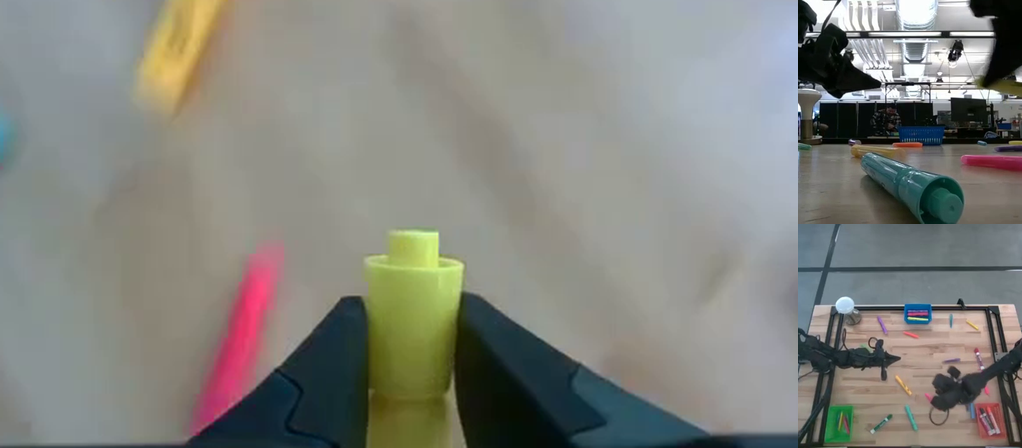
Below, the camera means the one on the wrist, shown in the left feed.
The spot at pixel <99, 310> is how far from the camera (centimeters)? Tell me briefly. Answer: The depth of the spot at pixel <99, 310> is 19.2 cm.
How far from the spot at pixel <377, 386> is the spot at pixel <99, 330> (centimeters)? Answer in a sentence. Answer: Going straight from the spot at pixel <99, 330> to the spot at pixel <377, 386> covers 13.7 cm.
What's the distance between the spot at pixel <441, 195> and the yellow marker near <411, 312> (centimeters)? Answer in a sentence. Answer: The direct distance between the spot at pixel <441, 195> and the yellow marker near <411, 312> works out to 12.1 cm.
If I'm looking through this camera, how far away is the spot at pixel <380, 317> (centimeters)? Answer in a sentence. Answer: The distance from the camera to the spot at pixel <380, 317> is 9.8 cm.
Which one is closer to the lens, the spot at pixel <304, 331> or the yellow marker near <411, 312>, in this image? Answer in a sentence. Answer: Between the spot at pixel <304, 331> and the yellow marker near <411, 312>, the one closer to the camera is the yellow marker near <411, 312>.
how far away is the spot at pixel <304, 331> from the spot at pixel <380, 317>
Use centimeters. Answer in a sentence. Answer: The real-world distance between the spot at pixel <380, 317> and the spot at pixel <304, 331> is approximately 10.6 cm.
From this vantage point, how far off is the spot at pixel <99, 330> (centimeters)? Answer in a sentence. Answer: Measured from the camera, the spot at pixel <99, 330> is 19.0 cm away.
